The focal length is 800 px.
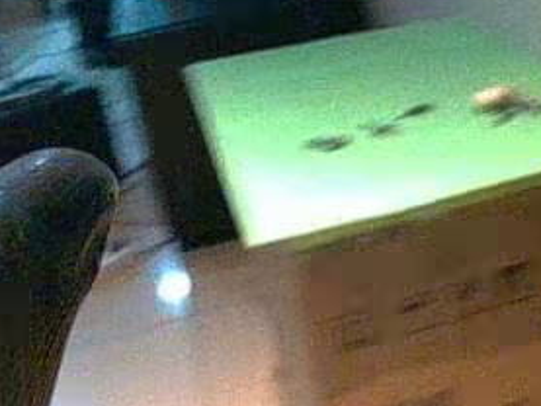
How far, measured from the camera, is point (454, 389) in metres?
0.90

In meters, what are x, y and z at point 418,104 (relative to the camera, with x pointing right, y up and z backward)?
(0.183, 0.121, -0.969)

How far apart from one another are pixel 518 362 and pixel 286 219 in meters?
0.34

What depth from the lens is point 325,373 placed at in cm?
86.4

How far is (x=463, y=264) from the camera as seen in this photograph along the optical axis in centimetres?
84.9

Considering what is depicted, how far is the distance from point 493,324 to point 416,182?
8.02 inches

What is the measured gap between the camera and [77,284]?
9.0cm

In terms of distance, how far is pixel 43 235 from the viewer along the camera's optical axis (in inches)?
3.25

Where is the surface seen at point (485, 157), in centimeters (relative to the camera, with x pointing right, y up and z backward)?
(22.2, 4.8, -81.7)

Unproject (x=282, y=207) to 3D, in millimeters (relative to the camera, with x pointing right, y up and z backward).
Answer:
(12, -4, -793)

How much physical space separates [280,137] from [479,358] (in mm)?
334

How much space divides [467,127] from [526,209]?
0.368ft

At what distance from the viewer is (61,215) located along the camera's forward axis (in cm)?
8.8

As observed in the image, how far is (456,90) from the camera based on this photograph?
3.244 feet

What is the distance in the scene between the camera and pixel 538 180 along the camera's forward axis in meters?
0.78

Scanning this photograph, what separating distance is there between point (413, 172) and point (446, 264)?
4.18 inches

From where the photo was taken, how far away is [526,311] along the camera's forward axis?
0.89 m
